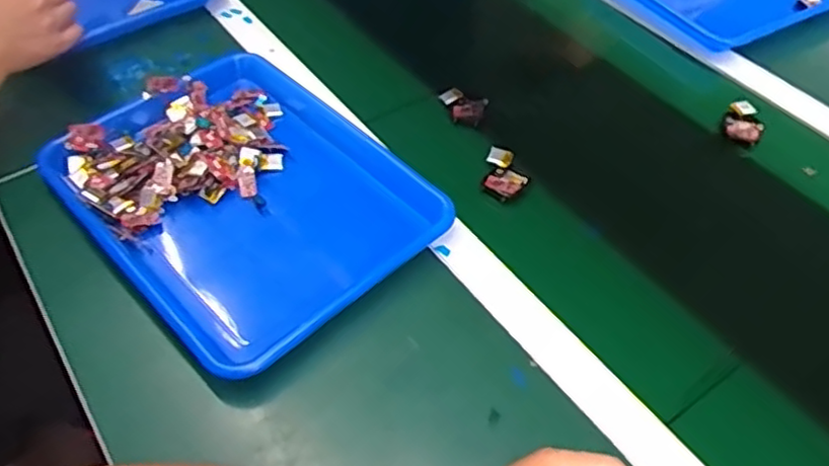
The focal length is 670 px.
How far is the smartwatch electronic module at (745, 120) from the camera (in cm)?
71.2
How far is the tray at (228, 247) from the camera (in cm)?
63.1
